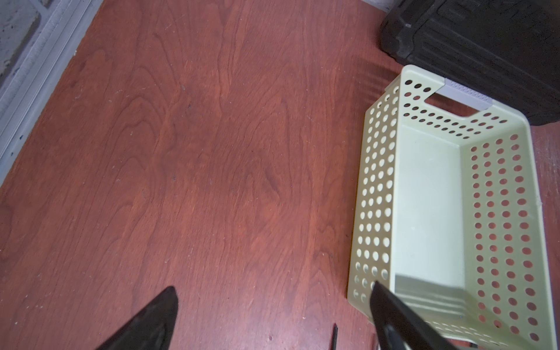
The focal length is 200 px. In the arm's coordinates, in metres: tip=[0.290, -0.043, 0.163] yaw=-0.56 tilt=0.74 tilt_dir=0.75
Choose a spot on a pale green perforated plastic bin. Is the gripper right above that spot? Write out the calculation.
Pale green perforated plastic bin: at (448, 239)
Spot straight below the gripper: (249, 252)
Error right in the image ≈ 0.300 m
Error up in the image ≈ 0.010 m
Image right, in the arm's axes = (cos(yaw), sin(yaw)) = (cos(-0.56), sin(-0.56)) = (0.847, -0.531)
Image up, in the arm's axes = (-sin(yaw), cos(yaw)) = (0.531, 0.847)
Move = error right × image right + error up × image up = 0.300 × (0.847, -0.531) + 0.010 × (0.531, 0.847) = (0.259, -0.151) m
Target = tip + move = (0.290, -0.043) + (0.259, -0.151) = (0.549, -0.194) m
Distance to move = √(0.259² + (-0.151)²) = 0.300 m
Lined up (within 0.02 m)? 0.300 ≥ 0.02, so no
